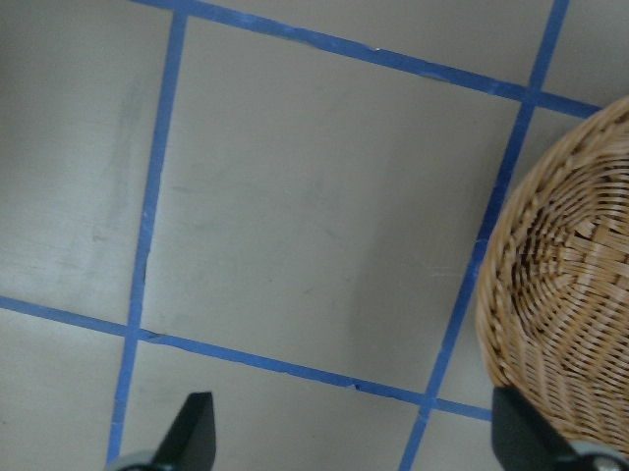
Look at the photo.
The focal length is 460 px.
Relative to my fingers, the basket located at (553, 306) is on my right.
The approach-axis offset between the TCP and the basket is 16.8 cm.
